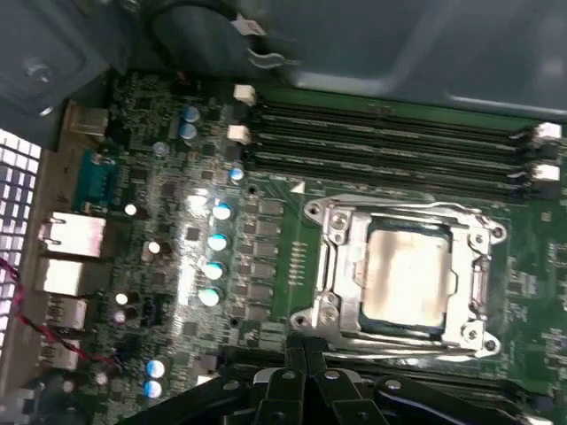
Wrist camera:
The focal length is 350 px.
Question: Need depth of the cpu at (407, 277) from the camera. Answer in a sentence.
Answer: I'd estimate 16.9 cm.

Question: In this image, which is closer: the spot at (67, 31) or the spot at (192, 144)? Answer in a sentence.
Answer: That would be the spot at (67, 31).

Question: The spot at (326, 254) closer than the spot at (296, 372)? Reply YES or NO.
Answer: NO

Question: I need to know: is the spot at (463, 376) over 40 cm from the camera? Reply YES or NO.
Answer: NO

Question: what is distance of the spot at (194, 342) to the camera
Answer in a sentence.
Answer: It's 17.4 cm away.

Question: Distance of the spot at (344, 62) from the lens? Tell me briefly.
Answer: 16.8 cm, roughly.

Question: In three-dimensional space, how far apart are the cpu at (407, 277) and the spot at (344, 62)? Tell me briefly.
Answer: Roughly 10.8 cm.

